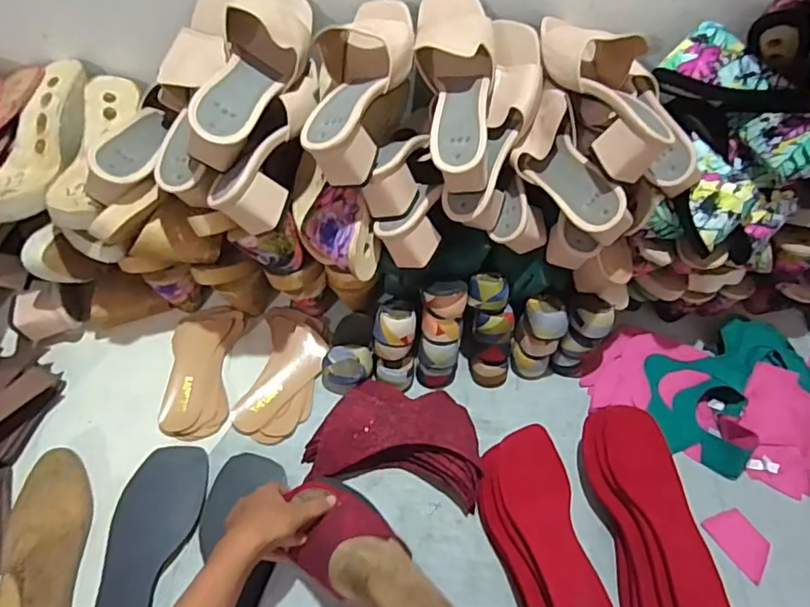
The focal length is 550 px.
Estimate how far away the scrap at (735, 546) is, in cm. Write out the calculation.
Edge pixels: (704, 520), (760, 582)
True span ~ 10.1 cm
Apparent span = sqrt((760 - 704)**2 + (582 - 520)**2) = 84 px
Depth = focal length * true span / apparent span = 550 * 10.1 / 84 = 66.1 cm
